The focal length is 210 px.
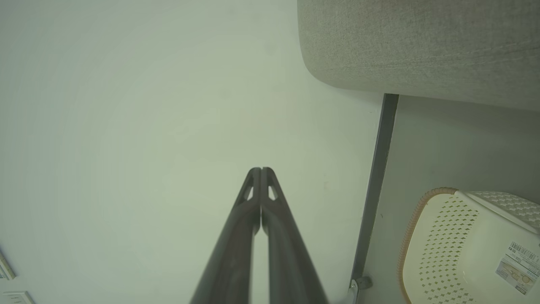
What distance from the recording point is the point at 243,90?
1.725 feet

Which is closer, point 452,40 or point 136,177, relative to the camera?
point 452,40

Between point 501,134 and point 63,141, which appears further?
point 63,141

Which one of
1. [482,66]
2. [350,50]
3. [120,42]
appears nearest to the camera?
[482,66]

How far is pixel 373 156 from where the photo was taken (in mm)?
673

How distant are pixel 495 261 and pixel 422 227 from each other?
0.151 m

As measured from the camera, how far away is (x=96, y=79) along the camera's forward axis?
453mm

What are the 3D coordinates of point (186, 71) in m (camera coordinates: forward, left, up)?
(0.486, 0.198, 0.224)

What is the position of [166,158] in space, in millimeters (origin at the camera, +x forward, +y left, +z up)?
(559, 283, 25)

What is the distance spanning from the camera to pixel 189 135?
0.548m

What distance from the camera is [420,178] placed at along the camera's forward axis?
562 mm

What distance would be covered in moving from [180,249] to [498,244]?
81.1 centimetres

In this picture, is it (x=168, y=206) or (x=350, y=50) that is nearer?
(x=350, y=50)

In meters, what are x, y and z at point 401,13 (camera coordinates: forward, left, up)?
(0.158, -0.102, 0.121)

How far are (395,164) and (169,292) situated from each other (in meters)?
0.910

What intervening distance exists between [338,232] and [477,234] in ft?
1.402

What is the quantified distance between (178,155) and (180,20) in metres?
0.312

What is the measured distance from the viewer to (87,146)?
0.505m

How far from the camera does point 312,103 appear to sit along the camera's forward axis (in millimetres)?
568

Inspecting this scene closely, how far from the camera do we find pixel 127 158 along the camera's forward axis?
53.8 centimetres

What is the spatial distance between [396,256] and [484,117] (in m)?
0.489

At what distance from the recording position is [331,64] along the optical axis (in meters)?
0.314

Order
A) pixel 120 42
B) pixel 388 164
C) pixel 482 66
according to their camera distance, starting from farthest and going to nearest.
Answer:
pixel 388 164
pixel 120 42
pixel 482 66
